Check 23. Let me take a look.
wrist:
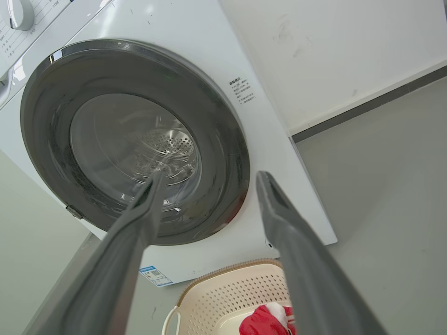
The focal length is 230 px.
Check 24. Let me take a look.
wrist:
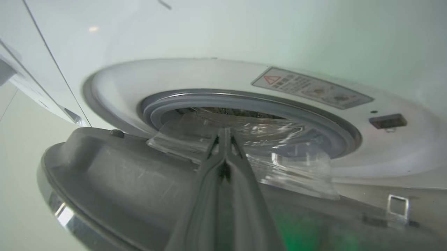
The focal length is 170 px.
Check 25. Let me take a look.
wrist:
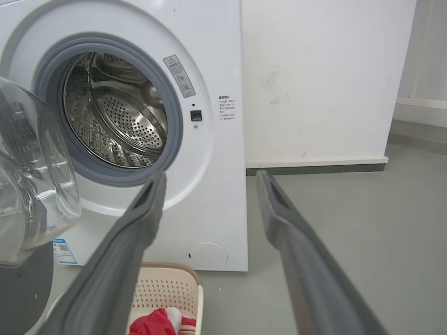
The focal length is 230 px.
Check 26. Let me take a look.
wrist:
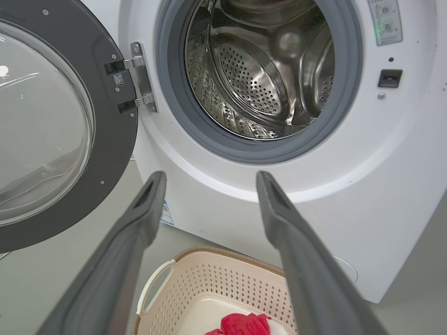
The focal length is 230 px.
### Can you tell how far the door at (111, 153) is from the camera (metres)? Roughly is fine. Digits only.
0.45

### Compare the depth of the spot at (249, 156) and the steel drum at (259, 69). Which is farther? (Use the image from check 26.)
steel drum at (259, 69)

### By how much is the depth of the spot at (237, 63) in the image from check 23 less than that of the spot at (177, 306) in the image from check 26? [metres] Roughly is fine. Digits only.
0.12

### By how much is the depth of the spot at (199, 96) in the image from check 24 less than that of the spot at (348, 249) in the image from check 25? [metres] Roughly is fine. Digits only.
0.59

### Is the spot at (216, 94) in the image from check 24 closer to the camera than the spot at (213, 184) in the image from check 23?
yes

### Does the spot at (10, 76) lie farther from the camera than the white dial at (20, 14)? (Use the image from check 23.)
yes

